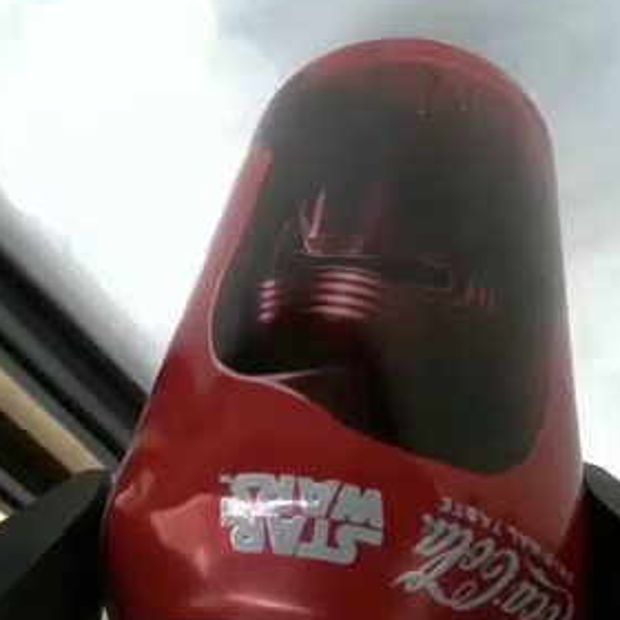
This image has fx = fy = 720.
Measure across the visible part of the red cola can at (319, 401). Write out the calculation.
Real size ≈ 5.6 cm
Endpoints: (151, 401), (572, 401)
Apparent size = 572 - 151 = 421 px
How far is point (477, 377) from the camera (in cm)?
8.6
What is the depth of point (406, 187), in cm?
10.2
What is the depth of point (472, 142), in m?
0.11
